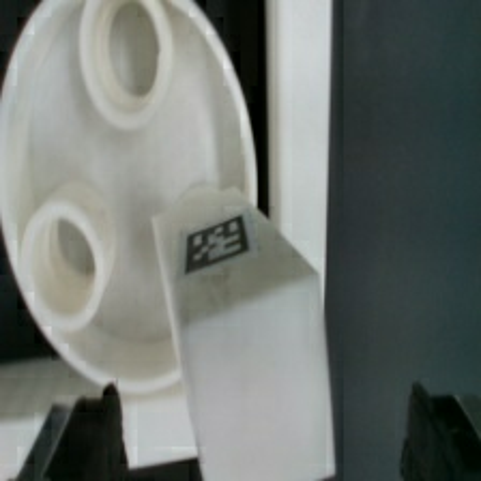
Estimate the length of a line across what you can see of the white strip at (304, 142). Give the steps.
Physical size ≈ 2.3 cm
Opposite edges: (269, 142), (327, 142)
Size in pixels = 327 − 269 = 58 px
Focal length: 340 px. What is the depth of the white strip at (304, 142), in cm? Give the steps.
Distance from the camera = focal length × physical size ÷ size in pixels = 340 × 2.3 ÷ 58 = 13.5 cm
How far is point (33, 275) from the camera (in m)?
0.131
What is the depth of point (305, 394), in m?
0.084
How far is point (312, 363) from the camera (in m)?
0.082
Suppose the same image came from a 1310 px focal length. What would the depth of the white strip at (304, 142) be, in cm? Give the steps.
Distance from the camera = focal length × physical size ÷ size in pixels = 1310 × 2.3 ÷ 58 = 51.9 cm
